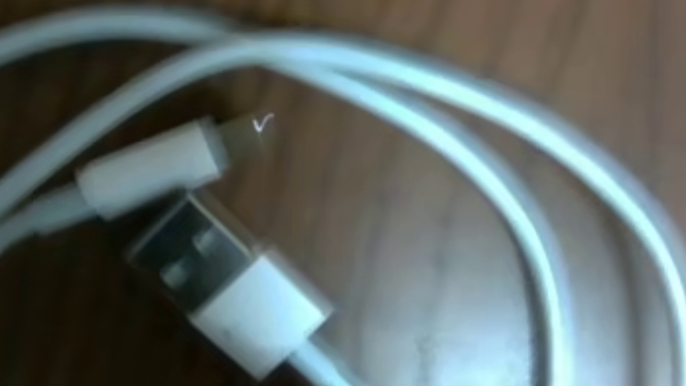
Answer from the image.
### How far is point (50, 355) from me, looking through this camera?
85 mm.

### Give the depth of point (251, 148) relative to the camera.
86 mm.

### From the camera's point of view, is point (170, 257) more than 38 mm away? Reply YES or NO.
YES.

### Estimate how far from the lens point (584, 282) is.
98 mm.

